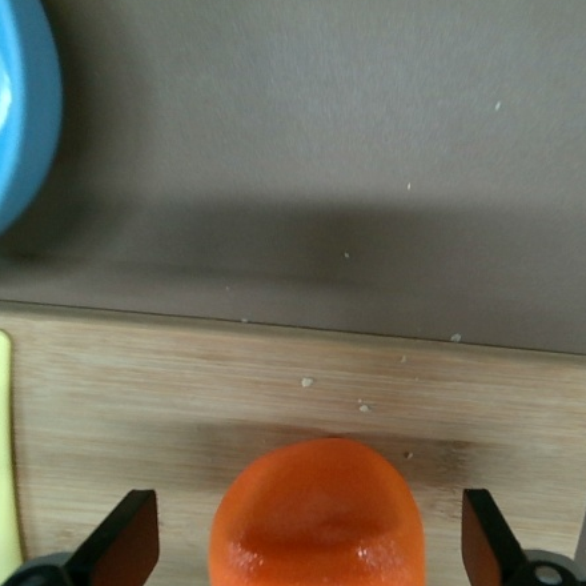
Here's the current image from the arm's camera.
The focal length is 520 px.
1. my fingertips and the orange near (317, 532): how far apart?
around 0.014 meters
